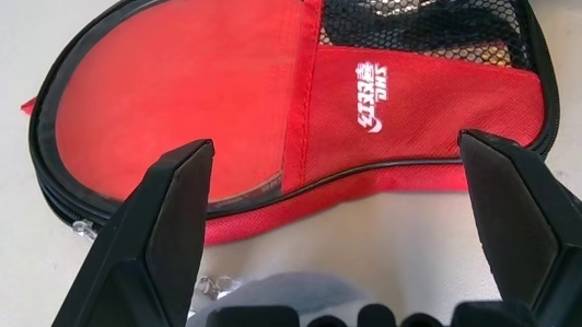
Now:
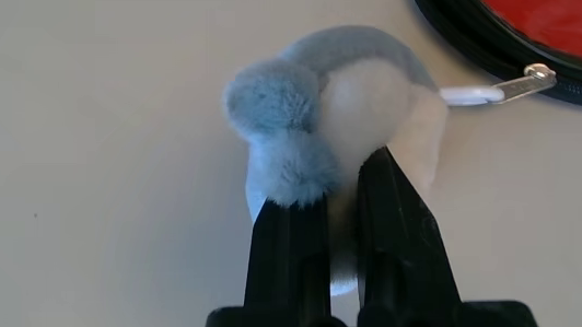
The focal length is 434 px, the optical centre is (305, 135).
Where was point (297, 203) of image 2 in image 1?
out of view
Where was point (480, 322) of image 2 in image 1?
on the gripper
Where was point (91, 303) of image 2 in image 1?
out of view
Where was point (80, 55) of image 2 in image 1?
out of view
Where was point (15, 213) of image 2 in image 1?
out of view
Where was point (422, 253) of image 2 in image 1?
on the gripper
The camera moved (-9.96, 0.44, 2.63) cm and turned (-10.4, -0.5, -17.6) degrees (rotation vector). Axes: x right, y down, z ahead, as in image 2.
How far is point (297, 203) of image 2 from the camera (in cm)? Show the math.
In image 1: out of view, so can't triangulate
Depth ≈ 9.4 cm
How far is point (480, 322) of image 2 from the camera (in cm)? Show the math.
In image 1: it moves with the camera, so can't triangulate
Depth ≈ 6.1 cm
